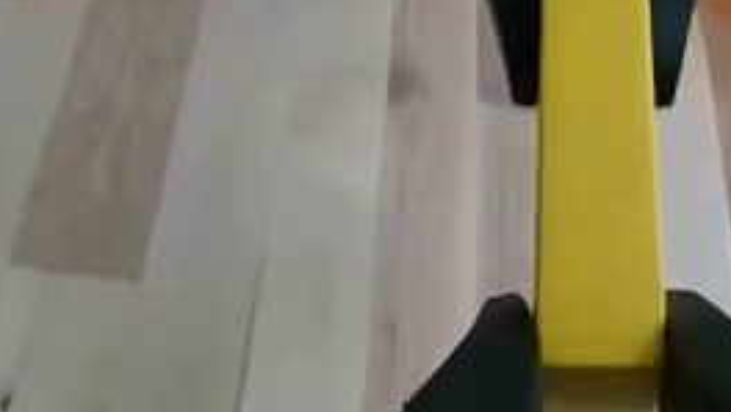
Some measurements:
Point [668, 371] — depth? Use m. Just the number.
Answer:
0.088
Looking at this photo, is point [707, 64] or point [170, 167] farther from where the picture was taken?
Answer:
point [707, 64]
Point [605, 335] is how far from the camera? Use m. Just the number.
Answer:
0.097
What's the range from the camera to point [652, 363]? Use m. Just the number.
Answer:
0.092
How far back from the lens is point [328, 95]? Use m. Just the number.
Answer:
0.411
Find the distance between point [170, 167] and point [707, 64]. Use m. Just the number.
Answer:
0.289
Would you say point [605, 327] sits under 0.2 meters away from the camera?
Answer:
yes
